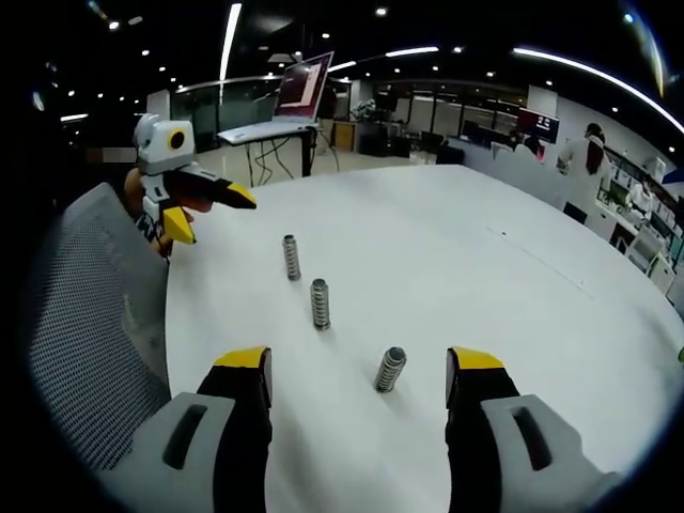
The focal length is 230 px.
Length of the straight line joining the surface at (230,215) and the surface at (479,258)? ~48.4 cm
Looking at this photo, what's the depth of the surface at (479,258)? ~33.5 cm
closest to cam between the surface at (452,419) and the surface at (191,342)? the surface at (452,419)
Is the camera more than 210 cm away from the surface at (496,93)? yes
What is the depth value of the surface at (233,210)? ~44.7 cm
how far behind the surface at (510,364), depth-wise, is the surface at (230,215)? ~25.3 cm
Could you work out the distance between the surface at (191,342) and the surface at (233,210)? ~33.8 cm
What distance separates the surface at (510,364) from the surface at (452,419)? ~17.4 cm
